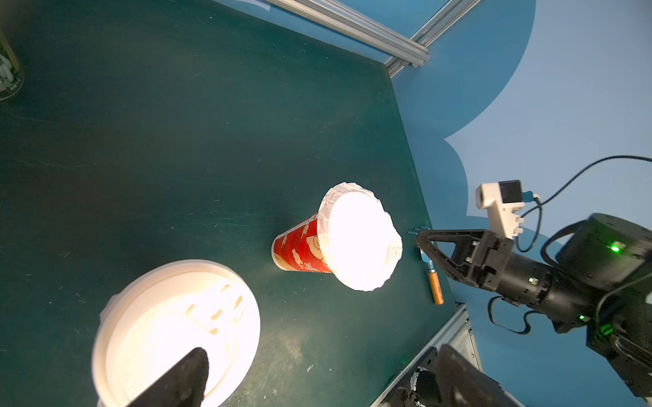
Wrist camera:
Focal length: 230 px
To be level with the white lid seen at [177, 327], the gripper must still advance 3 centimeters.
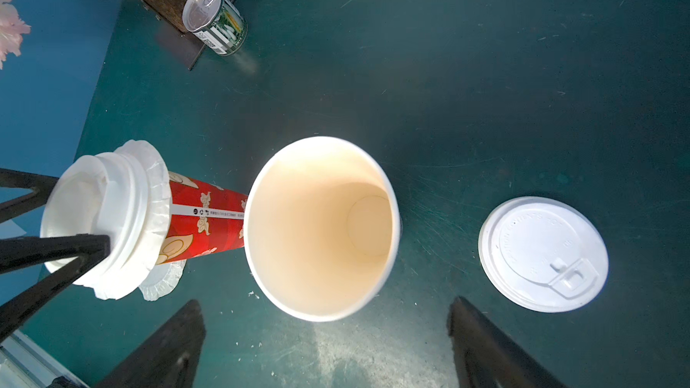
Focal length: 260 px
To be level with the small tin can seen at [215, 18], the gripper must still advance 36 centimeters.
